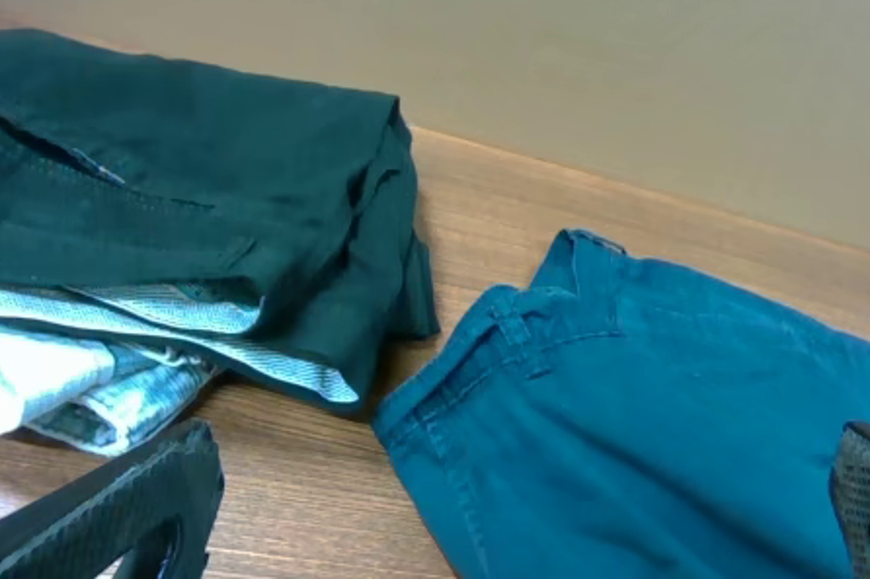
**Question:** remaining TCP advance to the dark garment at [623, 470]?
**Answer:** 0.162 meters

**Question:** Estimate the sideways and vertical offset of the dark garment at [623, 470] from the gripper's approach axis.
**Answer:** right: 0.047 meters; down: 0.178 meters

